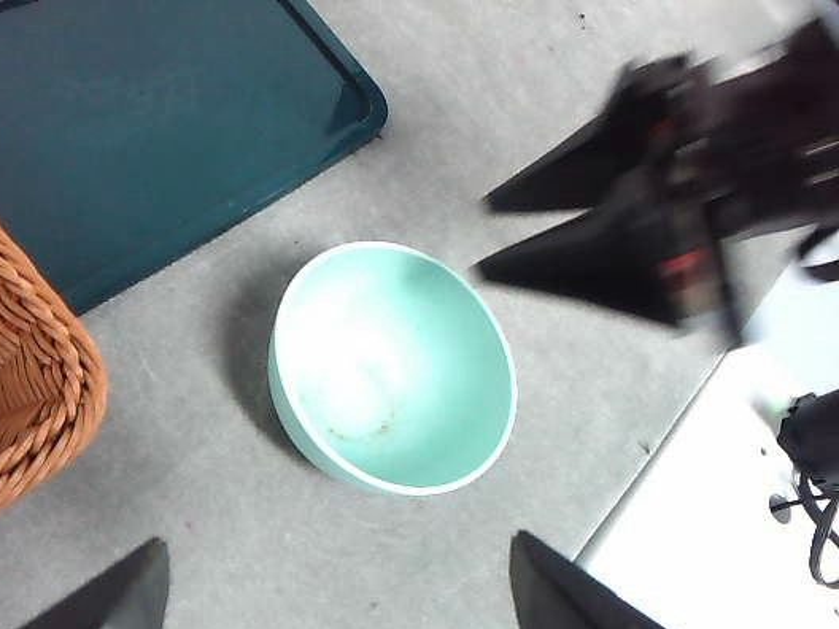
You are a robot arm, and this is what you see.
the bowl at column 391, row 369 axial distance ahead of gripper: 259 millimeters
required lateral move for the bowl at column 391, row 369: right
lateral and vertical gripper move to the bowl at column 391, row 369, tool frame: right: 25 millimeters, down: 58 millimeters
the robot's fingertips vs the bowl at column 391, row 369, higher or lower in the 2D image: lower
